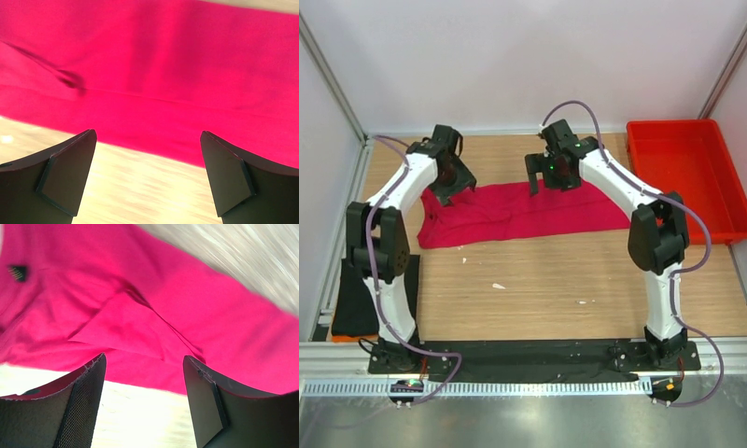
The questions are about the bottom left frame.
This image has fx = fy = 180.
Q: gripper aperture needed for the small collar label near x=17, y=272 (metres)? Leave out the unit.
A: 0.013
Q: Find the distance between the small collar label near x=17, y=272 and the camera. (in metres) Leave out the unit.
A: 0.167
